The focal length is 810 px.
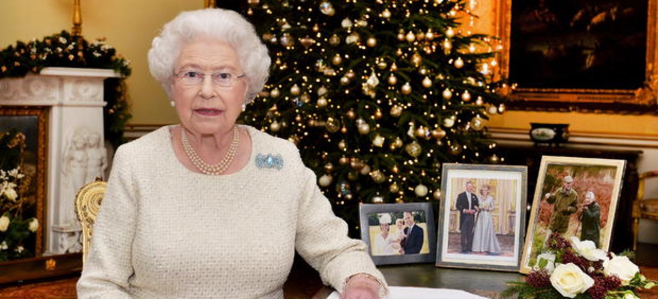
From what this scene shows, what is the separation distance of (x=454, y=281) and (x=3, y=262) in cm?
475

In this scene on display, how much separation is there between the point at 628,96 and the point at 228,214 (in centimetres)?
678

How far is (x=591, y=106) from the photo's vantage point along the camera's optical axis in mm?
8352

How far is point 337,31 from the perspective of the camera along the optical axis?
5180mm

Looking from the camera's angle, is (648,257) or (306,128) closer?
(306,128)

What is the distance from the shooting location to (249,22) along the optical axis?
2.28m

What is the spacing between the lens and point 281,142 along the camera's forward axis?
240 cm

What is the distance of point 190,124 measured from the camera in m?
2.17

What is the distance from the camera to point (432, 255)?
259 centimetres

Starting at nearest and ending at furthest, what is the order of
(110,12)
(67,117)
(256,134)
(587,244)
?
1. (587,244)
2. (256,134)
3. (67,117)
4. (110,12)

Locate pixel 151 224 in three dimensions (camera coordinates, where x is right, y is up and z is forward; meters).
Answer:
(-0.47, -0.20, 2.12)

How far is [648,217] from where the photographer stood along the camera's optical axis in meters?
7.27

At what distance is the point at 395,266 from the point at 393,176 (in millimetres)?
2500

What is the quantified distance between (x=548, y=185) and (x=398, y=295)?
1.97ft

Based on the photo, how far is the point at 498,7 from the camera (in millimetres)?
8836

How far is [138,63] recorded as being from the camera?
8.62m

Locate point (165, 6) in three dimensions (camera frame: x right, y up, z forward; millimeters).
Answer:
(-1797, 1570, 8891)

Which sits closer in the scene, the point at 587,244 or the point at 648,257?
the point at 587,244

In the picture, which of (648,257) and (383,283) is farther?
(648,257)

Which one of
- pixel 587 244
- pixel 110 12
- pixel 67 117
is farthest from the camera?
pixel 110 12

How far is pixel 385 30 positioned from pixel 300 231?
2.95 m

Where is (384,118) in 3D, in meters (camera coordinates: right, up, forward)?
(0.36, 0.20, 5.20)

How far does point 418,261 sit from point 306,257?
428mm
